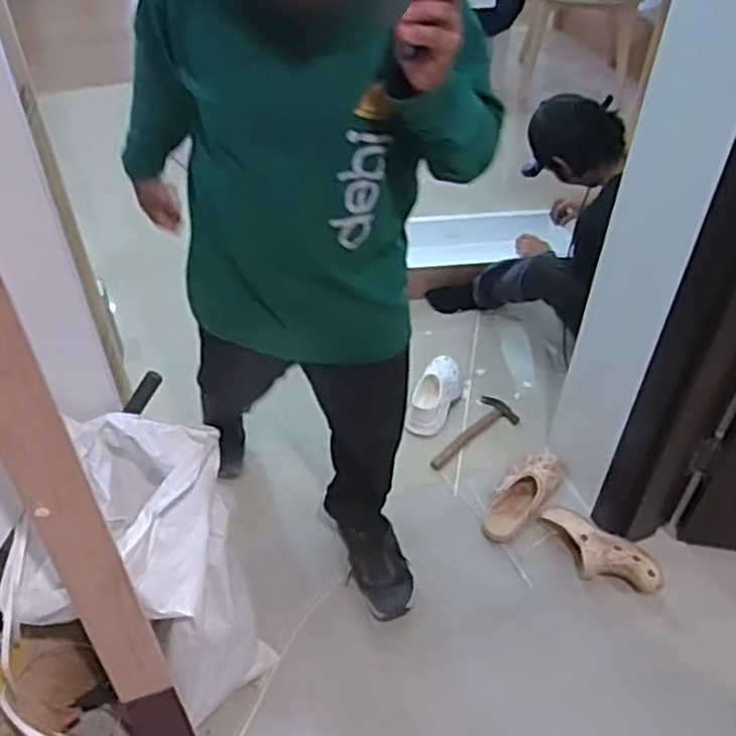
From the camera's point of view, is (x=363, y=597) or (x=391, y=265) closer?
(x=391, y=265)

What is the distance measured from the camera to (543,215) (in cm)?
224.3

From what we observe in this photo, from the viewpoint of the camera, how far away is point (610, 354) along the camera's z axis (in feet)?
4.881

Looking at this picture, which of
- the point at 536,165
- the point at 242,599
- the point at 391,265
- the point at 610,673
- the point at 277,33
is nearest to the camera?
the point at 277,33

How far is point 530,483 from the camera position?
1668mm

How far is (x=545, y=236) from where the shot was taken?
219.8 centimetres

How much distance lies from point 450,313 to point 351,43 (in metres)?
1.397

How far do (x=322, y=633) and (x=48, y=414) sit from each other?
86.7cm

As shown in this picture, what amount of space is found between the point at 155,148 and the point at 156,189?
9.2 centimetres

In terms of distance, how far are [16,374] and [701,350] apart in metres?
1.036

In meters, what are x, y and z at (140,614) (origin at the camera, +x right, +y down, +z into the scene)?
(-0.334, 0.362, 1.092)

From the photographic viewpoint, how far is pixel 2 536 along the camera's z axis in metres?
1.179

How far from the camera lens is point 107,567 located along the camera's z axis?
1.026 m

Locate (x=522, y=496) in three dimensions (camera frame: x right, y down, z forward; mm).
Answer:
(348, 289, 1673)

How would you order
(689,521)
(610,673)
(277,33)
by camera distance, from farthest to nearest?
(689,521)
(610,673)
(277,33)

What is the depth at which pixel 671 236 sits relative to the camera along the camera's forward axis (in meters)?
1.233

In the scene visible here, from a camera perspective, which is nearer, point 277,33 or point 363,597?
point 277,33

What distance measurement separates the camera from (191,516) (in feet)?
3.799

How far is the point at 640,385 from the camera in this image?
1410 millimetres

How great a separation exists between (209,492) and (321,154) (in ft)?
1.864

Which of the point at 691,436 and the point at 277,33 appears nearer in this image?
the point at 277,33

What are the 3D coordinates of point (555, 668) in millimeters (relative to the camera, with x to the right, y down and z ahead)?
(381, 613, 1512)

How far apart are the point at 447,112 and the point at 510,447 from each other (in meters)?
1.189
